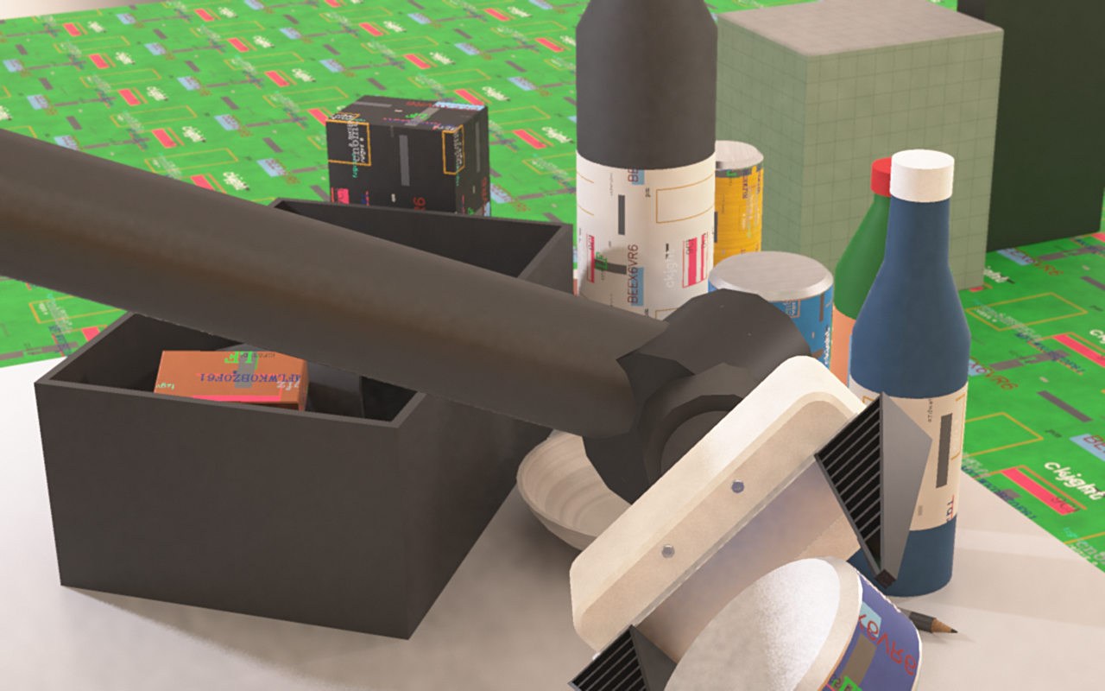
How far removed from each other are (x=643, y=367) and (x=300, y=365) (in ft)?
0.942

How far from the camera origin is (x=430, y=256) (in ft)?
2.589

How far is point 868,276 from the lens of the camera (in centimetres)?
102.7

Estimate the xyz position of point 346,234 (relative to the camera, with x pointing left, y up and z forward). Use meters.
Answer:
(0.084, 0.045, 0.781)

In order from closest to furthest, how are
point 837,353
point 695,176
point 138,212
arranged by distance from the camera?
1. point 138,212
2. point 837,353
3. point 695,176

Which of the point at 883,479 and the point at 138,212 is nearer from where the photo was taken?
the point at 883,479

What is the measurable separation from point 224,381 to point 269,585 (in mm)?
110

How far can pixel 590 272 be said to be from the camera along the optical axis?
1.216 m

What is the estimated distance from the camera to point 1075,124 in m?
3.507

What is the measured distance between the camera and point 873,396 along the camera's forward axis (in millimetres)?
965

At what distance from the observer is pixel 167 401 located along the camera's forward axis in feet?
3.139

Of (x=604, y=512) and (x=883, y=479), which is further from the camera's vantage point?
(x=604, y=512)

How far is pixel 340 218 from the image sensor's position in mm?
1226

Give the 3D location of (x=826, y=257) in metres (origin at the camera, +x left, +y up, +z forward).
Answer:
(-0.463, 0.148, 3.218)

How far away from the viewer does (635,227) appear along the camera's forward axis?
1.184 metres

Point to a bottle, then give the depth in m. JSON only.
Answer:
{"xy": [918, 358], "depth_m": 0.947}

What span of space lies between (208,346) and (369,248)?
40.2 centimetres

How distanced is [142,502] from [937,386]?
1.346 ft
